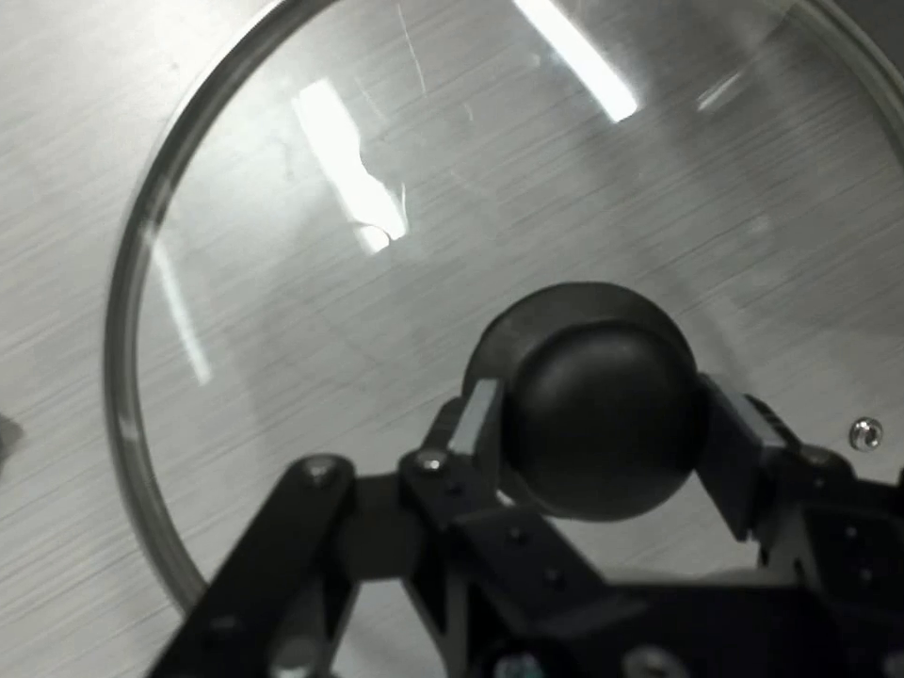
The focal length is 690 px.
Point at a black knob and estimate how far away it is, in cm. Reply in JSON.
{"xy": [585, 351], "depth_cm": 15.2}
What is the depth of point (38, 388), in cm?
26.8
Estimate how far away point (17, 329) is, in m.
0.27
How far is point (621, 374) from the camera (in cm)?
15.0
